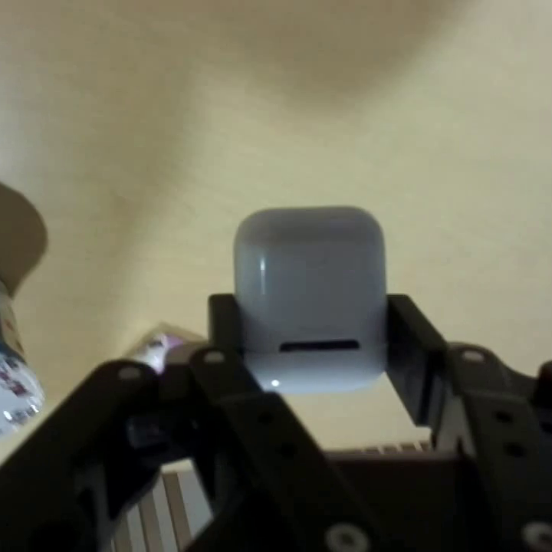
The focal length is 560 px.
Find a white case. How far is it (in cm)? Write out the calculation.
Location: (310, 283)
Edge pixels: (307, 208), (314, 393)
Apparent span = √((314 − 307)² + (393 − 208)²) = 185 px
Actual span ≈ 5.3 cm
Depth = focal length × actual span / apparent span = 560 × 5.3 / 185 = 16.0 cm
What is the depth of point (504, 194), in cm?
49.0
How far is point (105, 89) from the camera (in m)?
0.30
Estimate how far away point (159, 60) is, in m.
0.30
